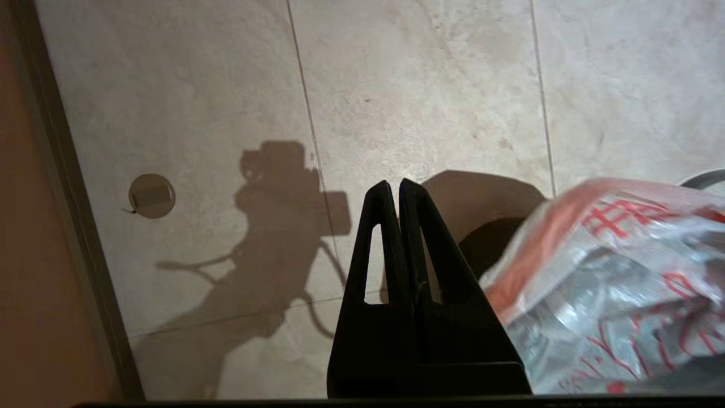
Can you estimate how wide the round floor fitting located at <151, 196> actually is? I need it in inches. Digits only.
2.4
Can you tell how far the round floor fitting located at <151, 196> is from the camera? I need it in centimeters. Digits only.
48.4
